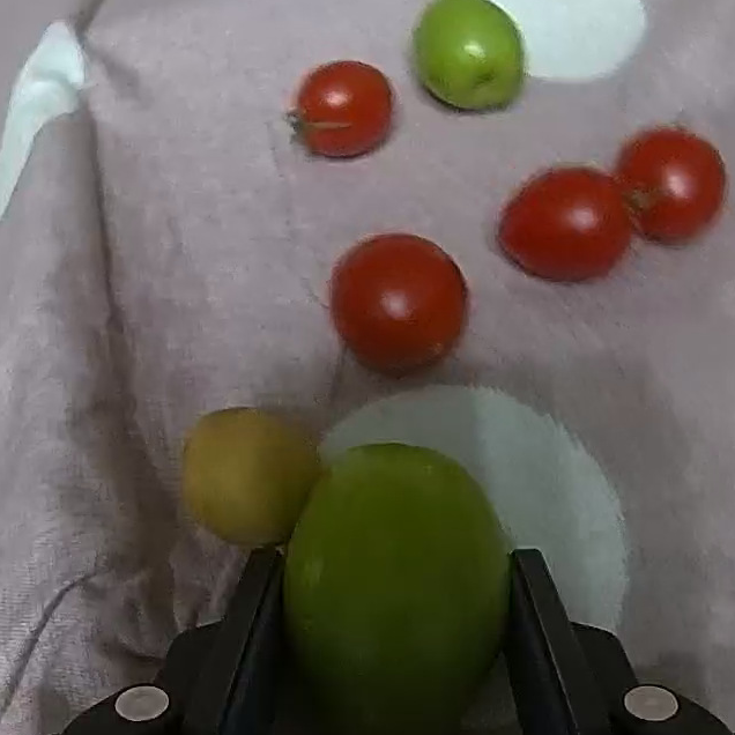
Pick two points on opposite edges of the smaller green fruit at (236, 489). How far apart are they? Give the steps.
Physical span ≈ 2.3 cm
Opposite edges: (216, 533), (273, 415)
Span in the image = √((273 - 216)² + (533 - 415)²) = 131 px
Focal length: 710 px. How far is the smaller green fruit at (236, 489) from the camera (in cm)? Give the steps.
Distance from the camera = focal length × physical span / span in the image = 710 × 2.3 / 131 = 12.5 cm
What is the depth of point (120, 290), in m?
0.16
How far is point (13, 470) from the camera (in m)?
0.11
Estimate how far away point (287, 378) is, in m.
0.15
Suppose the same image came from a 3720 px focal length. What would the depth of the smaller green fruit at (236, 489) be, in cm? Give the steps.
Distance from the camera = focal length × physical span / span in the image = 3720 × 2.3 / 131 = 65.3 cm
